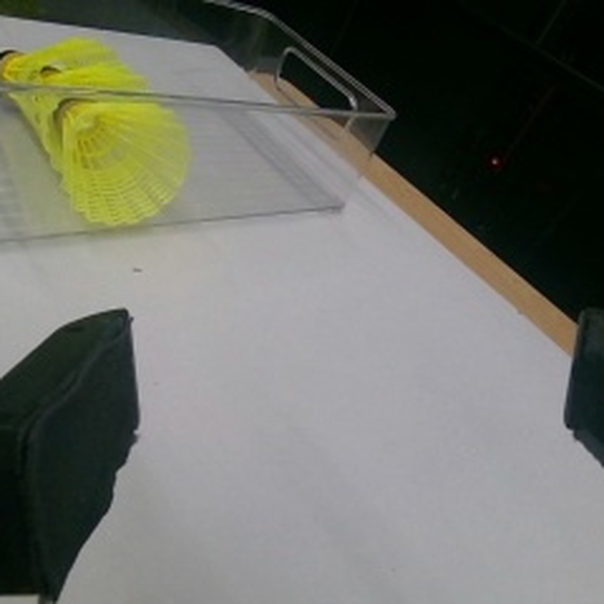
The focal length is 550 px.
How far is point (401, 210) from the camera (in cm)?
43.6
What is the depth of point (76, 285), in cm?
24.6
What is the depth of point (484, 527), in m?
0.23
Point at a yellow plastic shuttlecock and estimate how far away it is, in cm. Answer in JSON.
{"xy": [114, 139], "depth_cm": 24.0}
